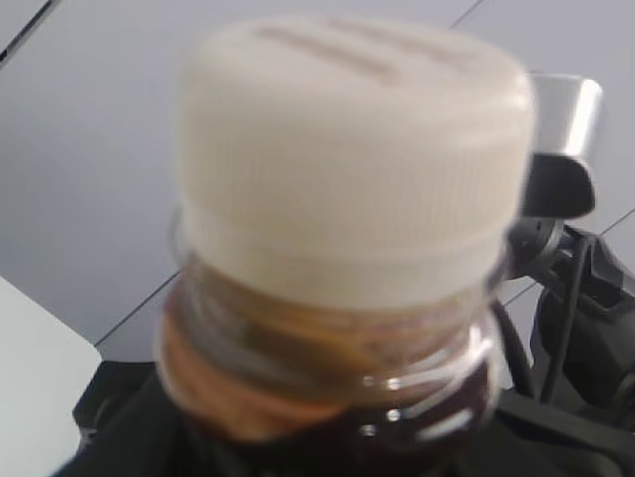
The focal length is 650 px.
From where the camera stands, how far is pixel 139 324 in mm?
951

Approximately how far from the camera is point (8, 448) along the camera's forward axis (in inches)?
22.19

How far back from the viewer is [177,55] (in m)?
0.79

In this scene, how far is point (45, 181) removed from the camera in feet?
2.71

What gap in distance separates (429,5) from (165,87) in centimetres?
34.7

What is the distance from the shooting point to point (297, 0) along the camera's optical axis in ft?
2.60

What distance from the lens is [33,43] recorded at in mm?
751

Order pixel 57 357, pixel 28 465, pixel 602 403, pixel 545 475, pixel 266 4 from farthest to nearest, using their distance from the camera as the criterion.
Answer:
pixel 266 4, pixel 57 357, pixel 28 465, pixel 602 403, pixel 545 475

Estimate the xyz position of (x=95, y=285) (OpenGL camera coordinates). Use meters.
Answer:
(-0.313, -0.067, -0.915)

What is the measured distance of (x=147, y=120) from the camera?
0.82 metres

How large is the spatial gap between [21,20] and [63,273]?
33.8cm

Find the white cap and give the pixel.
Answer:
[353,143]

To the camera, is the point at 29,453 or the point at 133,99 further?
the point at 133,99

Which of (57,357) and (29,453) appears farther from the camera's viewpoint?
(57,357)

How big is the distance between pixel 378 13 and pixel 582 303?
0.54 m

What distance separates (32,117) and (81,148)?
0.07 m

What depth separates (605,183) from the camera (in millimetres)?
993

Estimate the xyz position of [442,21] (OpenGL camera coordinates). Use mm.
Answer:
(160, 277, -841)
